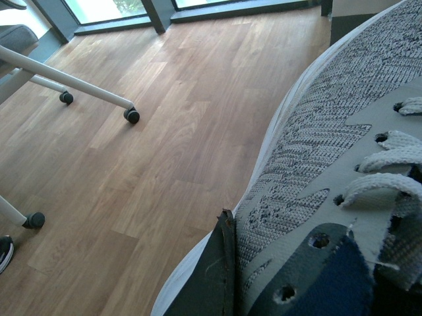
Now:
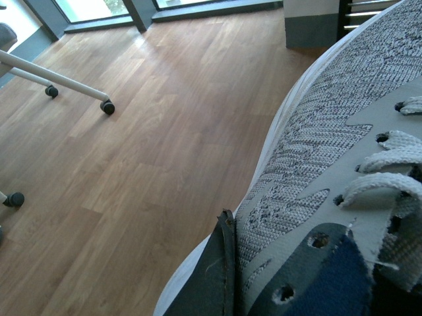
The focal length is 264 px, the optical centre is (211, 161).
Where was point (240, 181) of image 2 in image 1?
hidden
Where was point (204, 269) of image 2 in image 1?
on the gripper
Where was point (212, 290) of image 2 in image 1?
on the gripper
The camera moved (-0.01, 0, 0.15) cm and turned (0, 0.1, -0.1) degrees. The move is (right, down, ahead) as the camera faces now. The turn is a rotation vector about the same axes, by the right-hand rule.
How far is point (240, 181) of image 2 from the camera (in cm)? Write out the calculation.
Match in image 1: hidden, so can't triangulate
Depth ≈ 70.4 cm
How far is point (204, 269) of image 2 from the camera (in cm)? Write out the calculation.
Match in image 1: it moves with the camera, so can't triangulate
Depth ≈ 7.2 cm
